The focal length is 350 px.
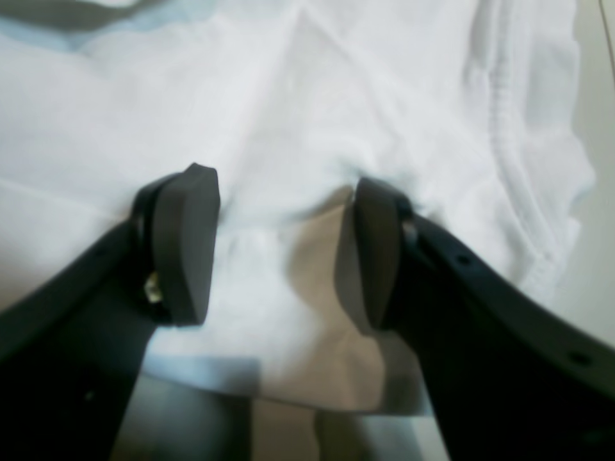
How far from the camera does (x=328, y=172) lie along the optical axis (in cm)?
10.9

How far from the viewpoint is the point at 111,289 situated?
0.231ft

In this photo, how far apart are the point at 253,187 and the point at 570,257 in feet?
0.364

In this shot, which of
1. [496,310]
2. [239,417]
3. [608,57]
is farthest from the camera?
[608,57]

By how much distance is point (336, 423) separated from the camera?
0.104m

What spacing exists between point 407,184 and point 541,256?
0.155ft

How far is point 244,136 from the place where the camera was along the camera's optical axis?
109 mm

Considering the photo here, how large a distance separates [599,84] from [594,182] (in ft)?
0.130

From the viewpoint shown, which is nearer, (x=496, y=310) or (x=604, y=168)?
(x=496, y=310)

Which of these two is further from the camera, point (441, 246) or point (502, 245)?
point (502, 245)

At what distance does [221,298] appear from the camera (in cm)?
9.9

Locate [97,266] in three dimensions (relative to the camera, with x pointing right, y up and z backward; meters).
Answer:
(-0.044, -0.007, -0.071)

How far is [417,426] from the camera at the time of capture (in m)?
0.106

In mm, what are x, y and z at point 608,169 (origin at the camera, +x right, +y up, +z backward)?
(111, 22, -137)

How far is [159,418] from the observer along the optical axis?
0.099 metres

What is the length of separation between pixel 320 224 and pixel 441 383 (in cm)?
5.2

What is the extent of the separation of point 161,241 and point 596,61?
171 mm

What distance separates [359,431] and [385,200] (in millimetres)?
69

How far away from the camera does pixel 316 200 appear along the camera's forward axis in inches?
4.23

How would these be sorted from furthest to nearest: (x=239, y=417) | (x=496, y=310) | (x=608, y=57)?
(x=608, y=57), (x=239, y=417), (x=496, y=310)

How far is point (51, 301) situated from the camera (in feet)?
0.200

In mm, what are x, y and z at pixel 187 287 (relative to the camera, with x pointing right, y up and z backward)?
(-28, -13, -79)
